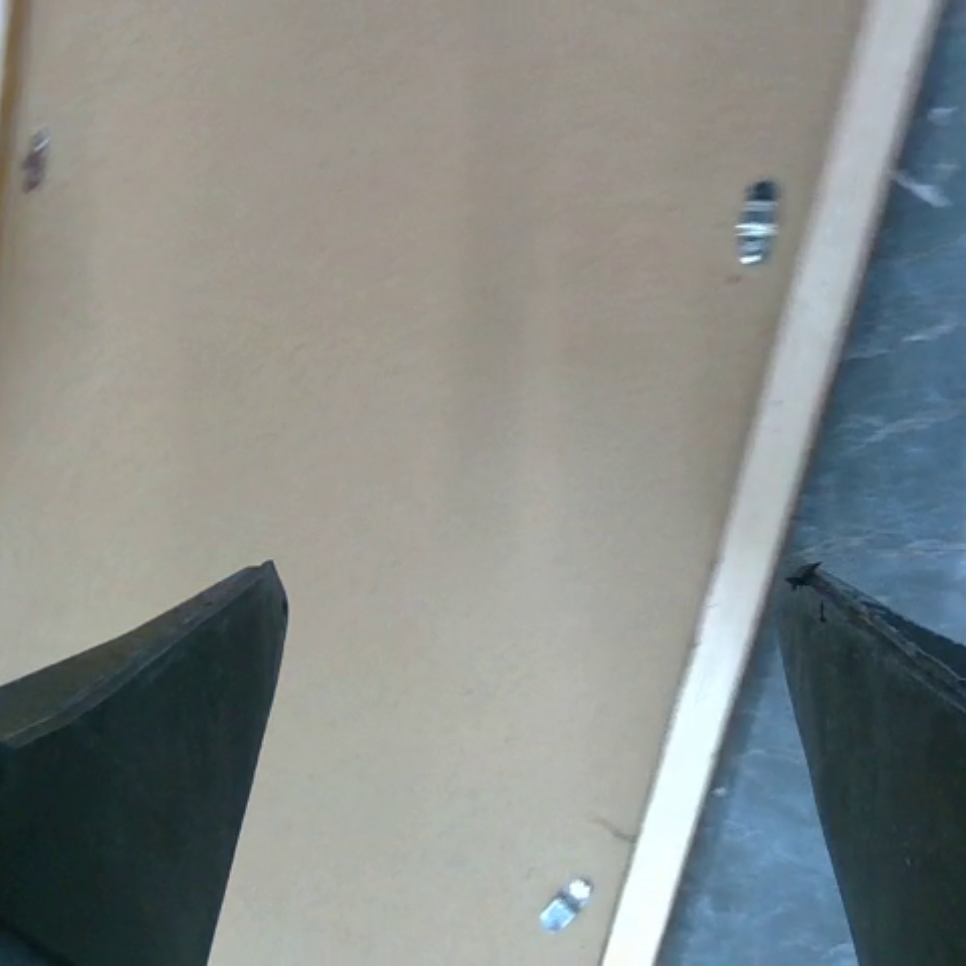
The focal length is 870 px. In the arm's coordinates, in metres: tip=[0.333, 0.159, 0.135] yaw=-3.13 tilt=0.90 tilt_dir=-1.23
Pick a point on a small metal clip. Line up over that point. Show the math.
Small metal clip: pixel (757, 230)
Where the gripper would land: (684, 520)
Offset right in the image ≈ 0.022 m
Offset up in the image ≈ 0.084 m
Image right, in the arm's axes = (cos(yaw), sin(yaw)) = (cos(-3.13), sin(-3.13)) = (-1.000, -0.012)
Image up, in the arm's axes = (-sin(yaw), cos(yaw)) = (0.012, -1.000)
Move = offset right * image right + offset up * image up = 0.022 * (-1.000, -0.012) + 0.084 * (0.012, -1.000) = (-0.021, -0.084) m
New position = tip + move = (0.333, 0.159) + (-0.021, -0.084) = (0.312, 0.075) m
Length of the move = sqrt((-0.021)^2 + (-0.084)^2) = 0.087 m
Lined up to begin with (within 0.02 m)? 0.087 >= 0.02, so no
